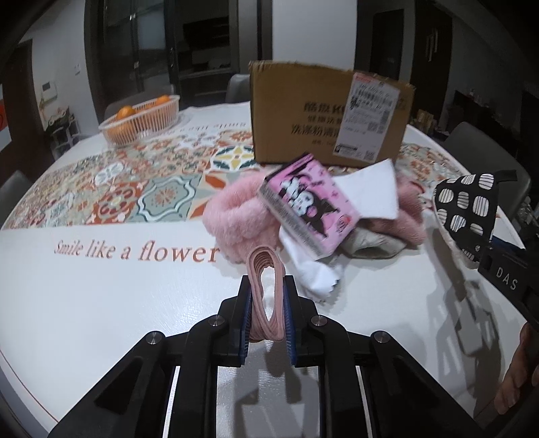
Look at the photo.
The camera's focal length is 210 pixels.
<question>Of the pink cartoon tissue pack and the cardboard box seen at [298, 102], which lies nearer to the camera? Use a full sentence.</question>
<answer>Comparing the pink cartoon tissue pack and the cardboard box seen at [298, 102], the smaller distance from the camera belongs to the pink cartoon tissue pack.</answer>
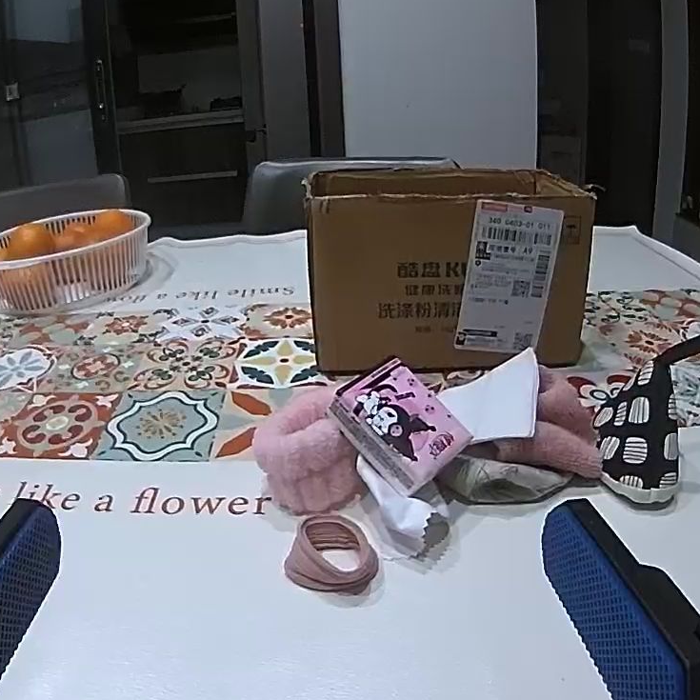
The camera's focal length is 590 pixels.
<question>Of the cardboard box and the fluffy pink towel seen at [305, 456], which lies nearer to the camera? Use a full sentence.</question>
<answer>Comparing the cardboard box and the fluffy pink towel seen at [305, 456], the smaller distance from the camera belongs to the fluffy pink towel.</answer>
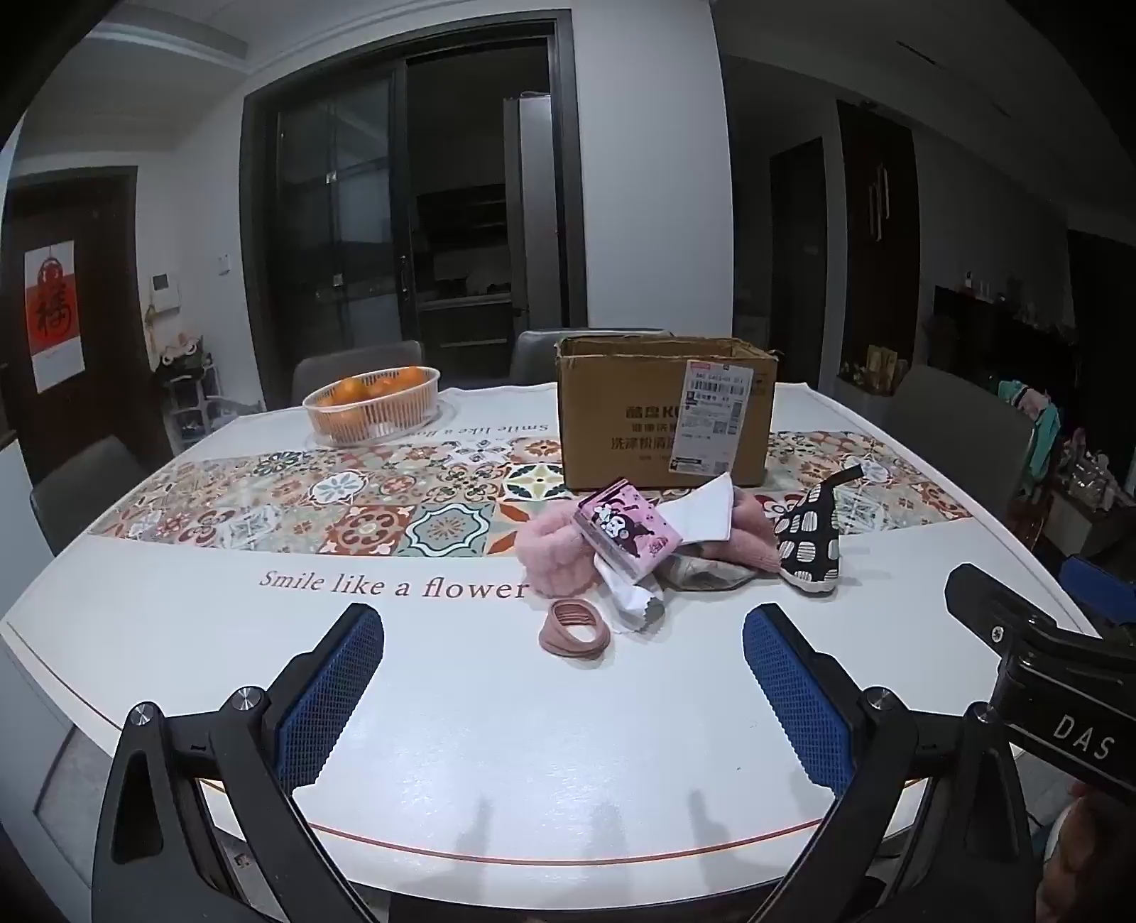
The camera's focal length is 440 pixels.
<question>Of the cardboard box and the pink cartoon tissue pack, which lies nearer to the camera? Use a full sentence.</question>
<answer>Comparing the cardboard box and the pink cartoon tissue pack, the smaller distance from the camera belongs to the pink cartoon tissue pack.</answer>
